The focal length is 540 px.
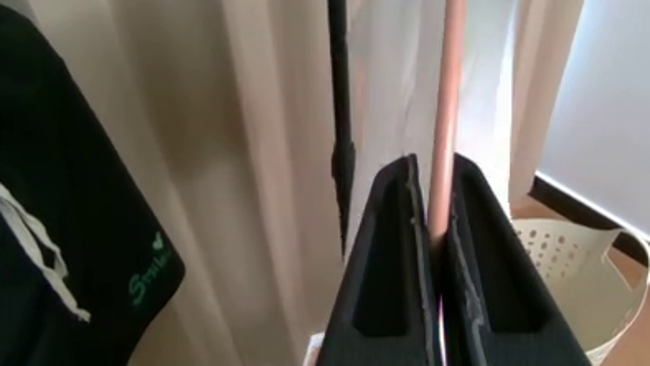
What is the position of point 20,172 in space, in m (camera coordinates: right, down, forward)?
(-0.260, -0.009, 0.493)

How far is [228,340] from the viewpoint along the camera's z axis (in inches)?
45.36

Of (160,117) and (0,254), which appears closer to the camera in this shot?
(0,254)

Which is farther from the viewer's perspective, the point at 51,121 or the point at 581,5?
the point at 581,5

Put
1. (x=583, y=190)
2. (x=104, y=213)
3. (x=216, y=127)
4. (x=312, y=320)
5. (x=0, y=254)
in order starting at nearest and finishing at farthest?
(x=0, y=254) < (x=104, y=213) < (x=216, y=127) < (x=312, y=320) < (x=583, y=190)

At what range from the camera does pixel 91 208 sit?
2.009ft

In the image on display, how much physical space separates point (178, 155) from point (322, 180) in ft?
0.951

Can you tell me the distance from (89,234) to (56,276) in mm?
108

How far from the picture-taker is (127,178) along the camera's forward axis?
2.245ft

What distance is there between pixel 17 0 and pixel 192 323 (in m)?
0.597

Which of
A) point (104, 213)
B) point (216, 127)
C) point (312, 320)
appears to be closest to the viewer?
point (104, 213)

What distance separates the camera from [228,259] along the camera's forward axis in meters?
0.999

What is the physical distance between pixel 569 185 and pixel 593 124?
0.254 metres

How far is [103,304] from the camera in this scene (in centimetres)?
65.6

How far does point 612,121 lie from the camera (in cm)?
142.7

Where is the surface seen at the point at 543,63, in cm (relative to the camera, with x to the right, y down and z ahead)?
(56.3, -31.0, 133.7)

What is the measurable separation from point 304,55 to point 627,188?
1159 mm

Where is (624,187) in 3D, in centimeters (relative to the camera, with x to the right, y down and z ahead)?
(89.2, 1.1, 151.0)

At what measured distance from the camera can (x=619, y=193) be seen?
5.049 ft

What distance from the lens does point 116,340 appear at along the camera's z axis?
0.688 metres

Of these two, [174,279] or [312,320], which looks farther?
[312,320]

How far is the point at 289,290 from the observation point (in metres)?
1.110

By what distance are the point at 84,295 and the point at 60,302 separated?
6.0 cm
